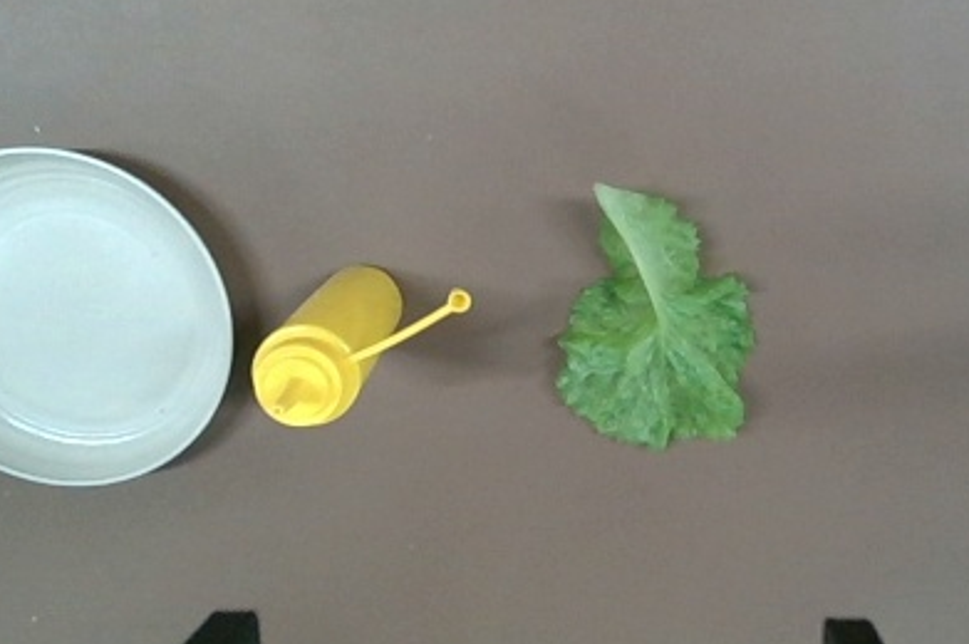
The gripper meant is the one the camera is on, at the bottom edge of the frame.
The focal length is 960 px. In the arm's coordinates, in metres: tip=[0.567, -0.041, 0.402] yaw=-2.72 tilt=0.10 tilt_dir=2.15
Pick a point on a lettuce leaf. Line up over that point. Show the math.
Lettuce leaf: pixel (660, 338)
Spot straight below the gripper: (576, 245)
Offset right in the image ~ 0.047 m
Offset up in the image ~ -0.051 m
Image right, in the arm's axes = (cos(yaw), sin(yaw)) = (cos(-2.72), sin(-2.72)) = (-0.912, -0.409)
Image up, in the arm's axes = (-sin(yaw), cos(yaw)) = (0.409, -0.912)
Move = offset right * image right + offset up * image up = 0.047 * (-0.912, -0.409) + (-0.051) * (0.409, -0.912) = (-0.064, 0.027) m
Target = tip + move = (0.567, -0.041) + (-0.064, 0.027) = (0.503, -0.014) m
Distance to move = sqrt((-0.064)**2 + 0.027**2) = 0.069 m
Lined up before the move (within 0.02 m)? 0.069 >= 0.02, so no
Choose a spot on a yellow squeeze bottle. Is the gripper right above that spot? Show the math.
Yellow squeeze bottle: pixel (313, 367)
Spot straight below the gripper: (576, 245)
Offset right in the image ~ -0.113 m
Offset up in the image ~ -0.027 m
Image right, in the arm's axes = (cos(yaw), sin(yaw)) = (cos(-2.72), sin(-2.72)) = (-0.912, -0.409)
Image up, in the arm's axes = (-sin(yaw), cos(yaw)) = (0.409, -0.912)
Move = offset right * image right + offset up * image up = -0.113 * (-0.912, -0.409) + (-0.027) * (0.409, -0.912) = (0.092, 0.071) m
Target = tip + move = (0.567, -0.041) + (0.092, 0.071) = (0.659, 0.030) m
Distance to move = sqrt(0.092**2 + 0.071**2) = 0.116 m
Lined up (within 0.02 m)? 0.116 >= 0.02, so no
